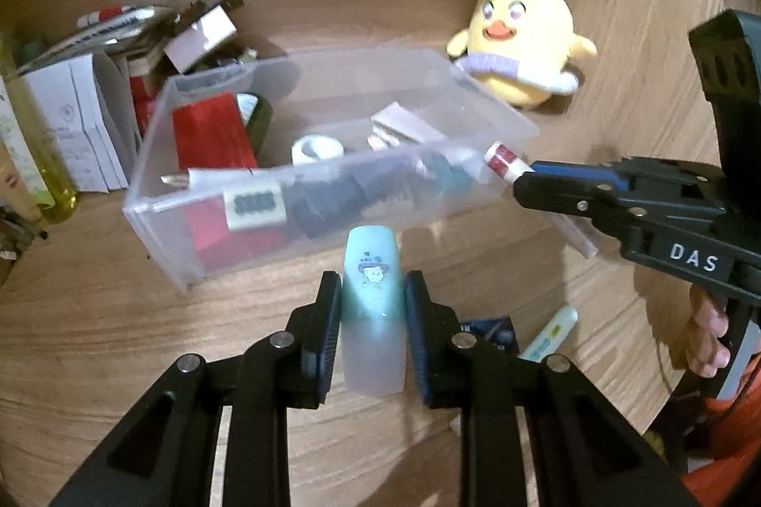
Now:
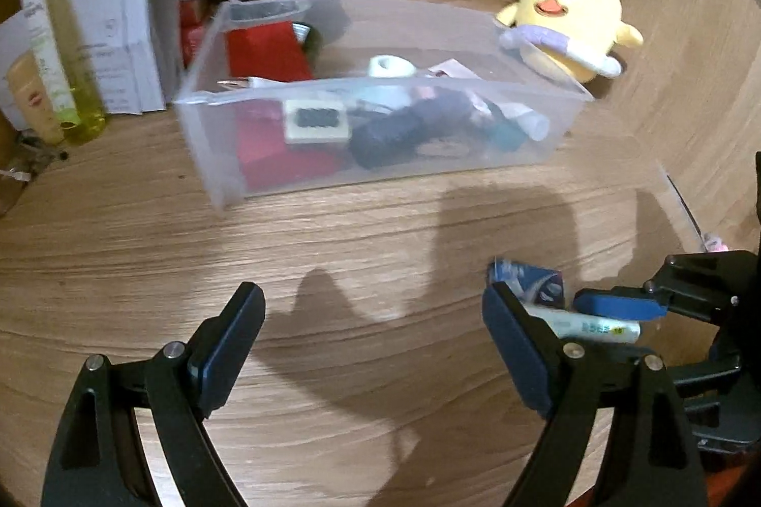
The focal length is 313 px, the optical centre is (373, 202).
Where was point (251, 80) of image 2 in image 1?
[189, 175]
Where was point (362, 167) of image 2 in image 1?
[308, 238]
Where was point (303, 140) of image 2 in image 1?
[243, 227]
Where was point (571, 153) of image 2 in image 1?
hidden
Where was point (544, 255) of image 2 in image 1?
[495, 303]
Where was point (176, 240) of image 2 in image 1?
[149, 319]
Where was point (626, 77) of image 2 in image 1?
[585, 88]
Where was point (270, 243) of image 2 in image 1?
[230, 319]
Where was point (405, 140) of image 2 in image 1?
[342, 211]
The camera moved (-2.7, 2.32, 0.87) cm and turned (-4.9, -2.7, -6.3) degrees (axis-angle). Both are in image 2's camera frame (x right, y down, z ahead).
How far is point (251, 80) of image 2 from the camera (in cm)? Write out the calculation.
In image 1: (189, 175)
Lens distortion: too large to triangulate
Estimated depth ≈ 14.1 cm
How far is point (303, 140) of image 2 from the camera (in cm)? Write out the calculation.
In image 1: (243, 227)
Lens distortion: too large to triangulate
Estimated depth ≈ 15.1 cm
